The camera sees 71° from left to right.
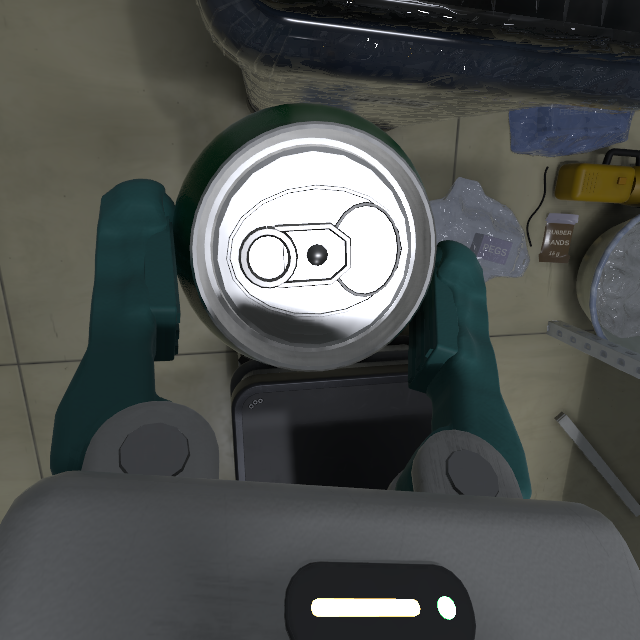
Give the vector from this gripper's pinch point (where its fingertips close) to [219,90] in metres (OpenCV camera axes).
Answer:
(-0.160, -0.357, 0.616)

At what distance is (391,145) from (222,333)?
59 mm

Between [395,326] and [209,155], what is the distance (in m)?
0.057

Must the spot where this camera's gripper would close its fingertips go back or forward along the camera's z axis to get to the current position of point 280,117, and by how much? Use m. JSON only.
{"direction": "back", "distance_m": 0.025}

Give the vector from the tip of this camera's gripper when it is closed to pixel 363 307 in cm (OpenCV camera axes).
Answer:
(1.5, 1.7, -1.4)

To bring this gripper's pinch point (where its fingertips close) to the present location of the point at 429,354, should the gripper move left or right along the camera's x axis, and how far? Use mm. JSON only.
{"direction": "right", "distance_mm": 29}

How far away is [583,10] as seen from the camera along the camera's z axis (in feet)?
0.794

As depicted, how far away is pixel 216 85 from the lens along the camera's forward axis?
734 mm

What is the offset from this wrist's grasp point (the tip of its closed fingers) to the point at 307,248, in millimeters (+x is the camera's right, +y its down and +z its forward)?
(2, 4, -22)

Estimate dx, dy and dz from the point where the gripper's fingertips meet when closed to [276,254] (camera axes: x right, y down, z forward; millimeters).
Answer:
(-5, 5, -21)

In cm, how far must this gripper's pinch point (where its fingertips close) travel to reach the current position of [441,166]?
79.8

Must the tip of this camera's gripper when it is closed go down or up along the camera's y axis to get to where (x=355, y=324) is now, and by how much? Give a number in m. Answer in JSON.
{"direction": "down", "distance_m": 0.021}

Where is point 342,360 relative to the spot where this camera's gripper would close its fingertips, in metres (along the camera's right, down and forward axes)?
(0.010, 0.029, -0.015)

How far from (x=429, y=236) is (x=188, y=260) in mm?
54

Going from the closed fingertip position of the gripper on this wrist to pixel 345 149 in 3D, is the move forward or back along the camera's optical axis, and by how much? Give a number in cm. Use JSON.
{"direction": "back", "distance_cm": 2.3}

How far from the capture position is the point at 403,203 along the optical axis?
104 mm

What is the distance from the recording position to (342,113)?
0.331ft

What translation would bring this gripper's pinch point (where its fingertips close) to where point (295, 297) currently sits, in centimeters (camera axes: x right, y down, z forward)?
(-0.1, 1.5, -1.8)

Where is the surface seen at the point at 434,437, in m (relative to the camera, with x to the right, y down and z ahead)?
(0.020, 0.020, 0.078)

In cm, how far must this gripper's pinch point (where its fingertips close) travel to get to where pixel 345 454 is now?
61.4
